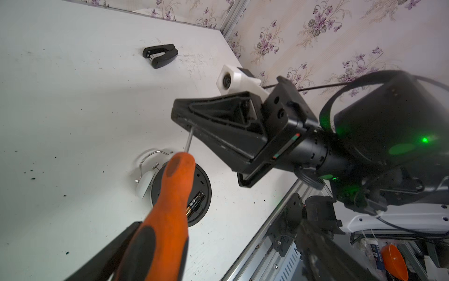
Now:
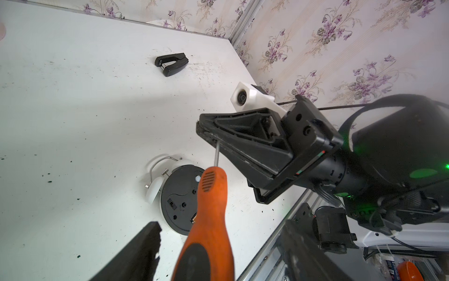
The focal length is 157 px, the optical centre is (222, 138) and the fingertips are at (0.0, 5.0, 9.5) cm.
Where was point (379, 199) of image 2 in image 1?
[363, 179]
